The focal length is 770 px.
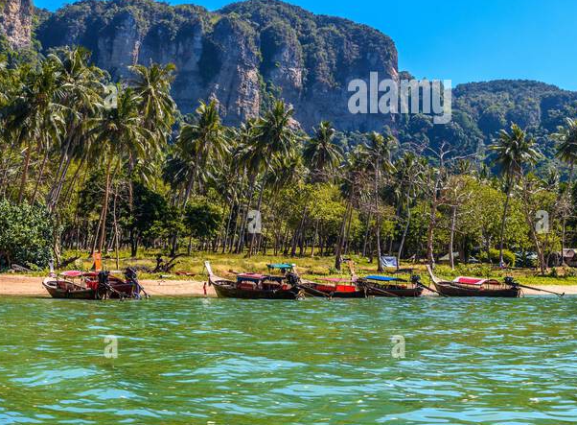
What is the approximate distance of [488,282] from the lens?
64521mm

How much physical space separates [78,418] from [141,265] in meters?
62.1

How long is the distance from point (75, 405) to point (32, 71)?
6323cm

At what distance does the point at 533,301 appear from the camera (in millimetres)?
57598

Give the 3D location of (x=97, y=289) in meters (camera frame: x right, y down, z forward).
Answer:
(-12.02, 4.79, 52.42)

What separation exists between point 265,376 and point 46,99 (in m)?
54.2

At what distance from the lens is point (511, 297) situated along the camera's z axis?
203 ft

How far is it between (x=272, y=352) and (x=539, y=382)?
388 inches

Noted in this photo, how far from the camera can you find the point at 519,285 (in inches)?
2603

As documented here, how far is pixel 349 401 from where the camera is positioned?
57.6ft

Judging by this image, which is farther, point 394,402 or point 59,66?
point 59,66

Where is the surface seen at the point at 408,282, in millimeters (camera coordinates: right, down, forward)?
(10283, 5909, 65129)

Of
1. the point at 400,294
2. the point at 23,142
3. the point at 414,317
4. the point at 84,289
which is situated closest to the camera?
the point at 414,317

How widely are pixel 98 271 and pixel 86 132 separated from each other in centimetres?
2212

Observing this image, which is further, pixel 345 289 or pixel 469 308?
pixel 345 289

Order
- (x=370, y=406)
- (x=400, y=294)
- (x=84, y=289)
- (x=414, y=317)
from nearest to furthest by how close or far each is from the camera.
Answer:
(x=370, y=406) < (x=414, y=317) < (x=84, y=289) < (x=400, y=294)

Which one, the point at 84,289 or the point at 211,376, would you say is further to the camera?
the point at 84,289

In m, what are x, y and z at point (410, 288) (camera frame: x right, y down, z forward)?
(10.06, 6.16, 62.71)

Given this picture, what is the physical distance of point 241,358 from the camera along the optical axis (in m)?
25.3

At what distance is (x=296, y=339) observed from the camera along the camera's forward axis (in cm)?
3132

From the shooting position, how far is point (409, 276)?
75128 millimetres

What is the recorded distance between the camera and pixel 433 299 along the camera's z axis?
60.6m

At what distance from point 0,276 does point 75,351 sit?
3487cm
